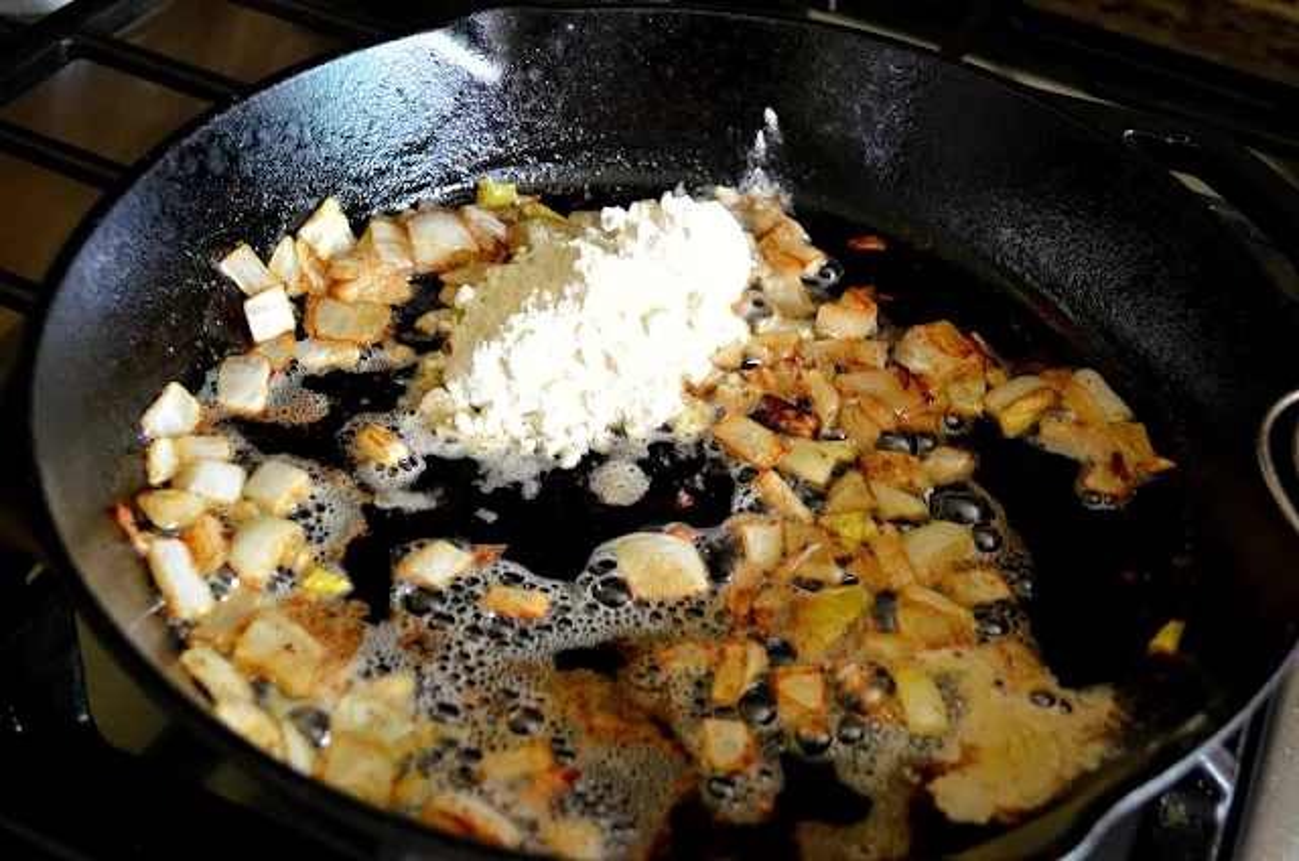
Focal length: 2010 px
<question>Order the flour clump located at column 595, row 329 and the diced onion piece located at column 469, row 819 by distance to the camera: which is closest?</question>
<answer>The diced onion piece</answer>
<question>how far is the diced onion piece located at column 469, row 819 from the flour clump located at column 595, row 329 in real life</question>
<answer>Around 12 centimetres</answer>
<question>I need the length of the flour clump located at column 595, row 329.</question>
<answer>Around 8 centimetres</answer>
